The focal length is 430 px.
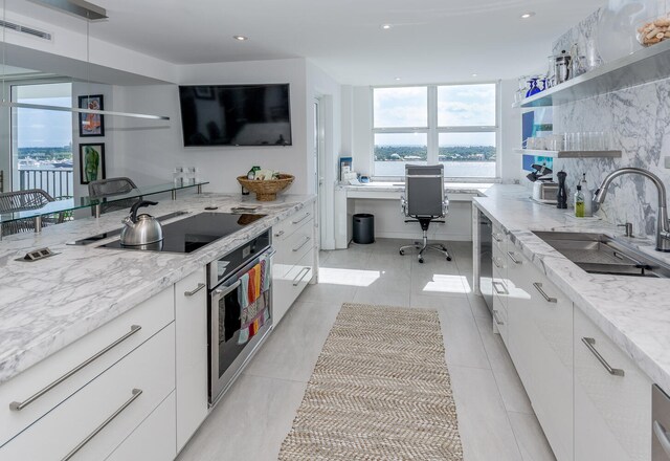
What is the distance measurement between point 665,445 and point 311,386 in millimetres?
1774

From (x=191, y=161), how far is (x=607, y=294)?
4.08 metres

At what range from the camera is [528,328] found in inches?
82.1

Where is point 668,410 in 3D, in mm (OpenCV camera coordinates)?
(696, 375, 889)

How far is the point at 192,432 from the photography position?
6.03 feet

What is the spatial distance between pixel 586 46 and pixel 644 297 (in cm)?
205

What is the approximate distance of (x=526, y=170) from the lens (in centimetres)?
538

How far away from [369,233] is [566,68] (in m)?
3.66

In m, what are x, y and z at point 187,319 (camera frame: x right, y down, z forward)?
(-0.61, 0.37, 1.77)

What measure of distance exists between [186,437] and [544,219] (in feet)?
7.82

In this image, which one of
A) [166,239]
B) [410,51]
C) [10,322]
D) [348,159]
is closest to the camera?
[10,322]

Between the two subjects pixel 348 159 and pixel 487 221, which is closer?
pixel 487 221

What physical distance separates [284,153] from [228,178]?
2.13 feet

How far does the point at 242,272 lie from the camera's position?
2322 mm

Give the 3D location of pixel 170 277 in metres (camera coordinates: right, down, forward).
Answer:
(-0.61, 0.17, 1.58)

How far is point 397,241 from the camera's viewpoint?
6320 millimetres

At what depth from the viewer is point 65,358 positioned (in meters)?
1.13

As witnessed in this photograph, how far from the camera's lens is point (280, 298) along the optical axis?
10.1 ft

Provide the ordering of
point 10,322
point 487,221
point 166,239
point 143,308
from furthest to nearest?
point 487,221, point 166,239, point 143,308, point 10,322

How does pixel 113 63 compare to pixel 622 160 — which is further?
pixel 113 63

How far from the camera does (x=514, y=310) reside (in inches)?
94.1

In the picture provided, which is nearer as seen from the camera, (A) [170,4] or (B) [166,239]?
(B) [166,239]

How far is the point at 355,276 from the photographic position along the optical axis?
15.0 ft
